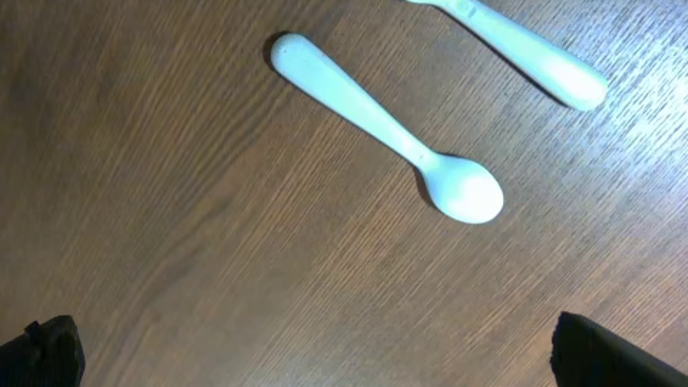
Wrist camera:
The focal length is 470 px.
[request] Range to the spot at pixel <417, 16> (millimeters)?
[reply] about 236 mm
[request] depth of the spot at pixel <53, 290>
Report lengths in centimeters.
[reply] about 28.3 cm
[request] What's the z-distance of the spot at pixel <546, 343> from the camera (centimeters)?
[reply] about 32.3 cm
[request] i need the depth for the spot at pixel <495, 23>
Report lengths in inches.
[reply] about 9.2 in
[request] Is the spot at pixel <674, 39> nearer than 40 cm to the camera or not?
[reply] yes
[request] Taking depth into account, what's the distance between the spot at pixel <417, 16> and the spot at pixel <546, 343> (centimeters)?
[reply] about 22.9 cm
